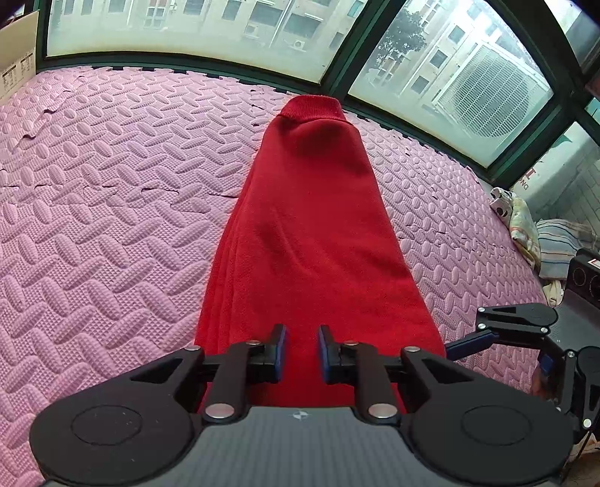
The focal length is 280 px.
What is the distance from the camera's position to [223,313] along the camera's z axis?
0.500 ft

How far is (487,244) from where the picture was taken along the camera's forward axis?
0.41 m

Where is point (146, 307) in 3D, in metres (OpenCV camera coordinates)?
(-0.098, 0.027, 0.155)

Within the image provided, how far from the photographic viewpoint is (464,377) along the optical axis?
7.0 centimetres

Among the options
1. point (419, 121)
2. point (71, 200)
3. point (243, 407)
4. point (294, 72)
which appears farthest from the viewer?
point (419, 121)

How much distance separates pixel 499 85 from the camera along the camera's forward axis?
0.45 m

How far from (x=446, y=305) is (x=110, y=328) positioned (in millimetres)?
303

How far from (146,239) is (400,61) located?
1.793 ft

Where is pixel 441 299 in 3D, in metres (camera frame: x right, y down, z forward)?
(0.151, 0.038, 0.273)

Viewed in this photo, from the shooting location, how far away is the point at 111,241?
164 mm

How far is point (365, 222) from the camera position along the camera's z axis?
230 mm

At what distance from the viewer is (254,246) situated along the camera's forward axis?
17.8 centimetres

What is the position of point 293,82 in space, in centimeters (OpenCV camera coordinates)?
(-1.5, -32.8, 42.8)

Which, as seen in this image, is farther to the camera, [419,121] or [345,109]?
[419,121]

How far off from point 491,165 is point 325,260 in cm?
82.0

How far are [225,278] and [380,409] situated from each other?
0.13 m

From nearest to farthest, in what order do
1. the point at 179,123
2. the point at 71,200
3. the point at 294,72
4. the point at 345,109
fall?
the point at 71,200, the point at 179,123, the point at 294,72, the point at 345,109

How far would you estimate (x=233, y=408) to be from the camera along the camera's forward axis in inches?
2.38

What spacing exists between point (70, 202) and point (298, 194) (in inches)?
7.61

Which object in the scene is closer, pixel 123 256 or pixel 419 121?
pixel 123 256

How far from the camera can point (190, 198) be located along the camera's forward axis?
214 millimetres

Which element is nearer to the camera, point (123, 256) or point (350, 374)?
point (350, 374)

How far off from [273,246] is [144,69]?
0.38m
